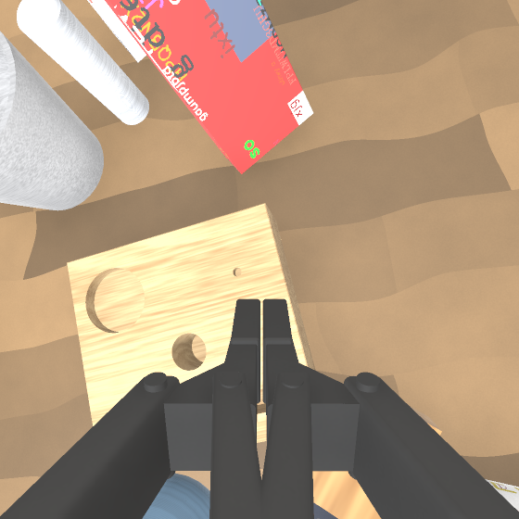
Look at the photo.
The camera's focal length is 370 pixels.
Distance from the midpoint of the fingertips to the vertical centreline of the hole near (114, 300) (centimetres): 9.1 centimetres
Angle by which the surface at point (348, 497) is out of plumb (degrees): 90°
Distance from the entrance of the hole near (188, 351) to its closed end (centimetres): 2.8 centimetres
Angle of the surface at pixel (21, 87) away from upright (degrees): 9°
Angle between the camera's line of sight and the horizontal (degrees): 77°
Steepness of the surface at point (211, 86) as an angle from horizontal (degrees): 59°
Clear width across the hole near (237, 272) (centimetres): 0.4 centimetres
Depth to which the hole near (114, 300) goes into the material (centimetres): 0.8 centimetres
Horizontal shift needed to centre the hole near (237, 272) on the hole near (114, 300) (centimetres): 6.8 centimetres
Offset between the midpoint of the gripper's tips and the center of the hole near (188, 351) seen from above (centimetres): 5.1 centimetres
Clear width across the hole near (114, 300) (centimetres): 3.4 centimetres
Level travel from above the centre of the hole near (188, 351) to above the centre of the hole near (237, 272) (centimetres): 4.6 centimetres
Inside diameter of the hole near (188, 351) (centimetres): 1.8 centimetres
